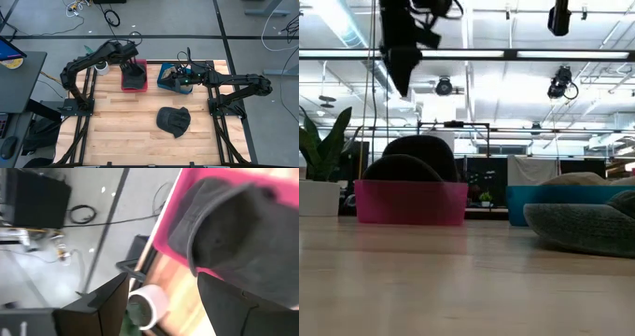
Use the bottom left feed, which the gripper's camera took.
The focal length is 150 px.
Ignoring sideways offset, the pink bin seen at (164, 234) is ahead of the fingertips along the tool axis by 237 millimeters.
